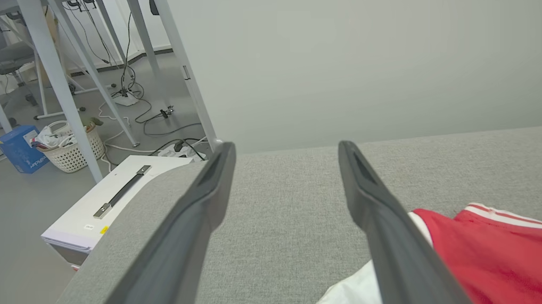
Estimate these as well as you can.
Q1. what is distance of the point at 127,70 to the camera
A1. Approximately 2.274 m

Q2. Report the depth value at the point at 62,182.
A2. Approximately 1.162 m

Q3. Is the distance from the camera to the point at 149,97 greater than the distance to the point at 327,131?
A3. Yes

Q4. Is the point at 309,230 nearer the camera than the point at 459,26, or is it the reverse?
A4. The point at 309,230

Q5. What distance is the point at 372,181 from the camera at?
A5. Approximately 0.084 m

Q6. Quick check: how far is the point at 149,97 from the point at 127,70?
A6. Approximately 0.680 m

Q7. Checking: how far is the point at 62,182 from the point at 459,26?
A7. Approximately 1.518 m

